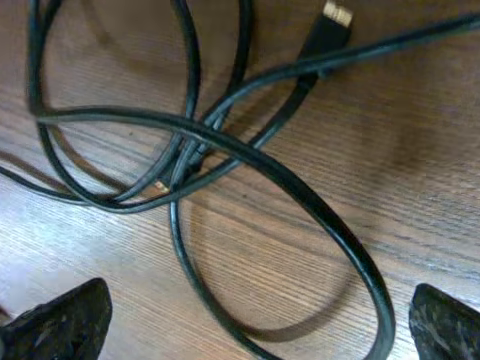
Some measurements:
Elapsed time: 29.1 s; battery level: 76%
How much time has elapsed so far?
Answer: The elapsed time is 29.1 seconds.
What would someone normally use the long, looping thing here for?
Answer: A cable like this is normally used to carry power or data between devices.
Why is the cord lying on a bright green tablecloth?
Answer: It isn't on a green tablecloth; it's lying on a brown surface with a wood grain.
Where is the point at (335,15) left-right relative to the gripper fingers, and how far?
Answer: 30 mm to the right, approximately.
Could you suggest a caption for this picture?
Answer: A tangle of dark cable lies on a brown wood-grain surface.
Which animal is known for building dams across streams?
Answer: Beavers are known for building dams across streams.
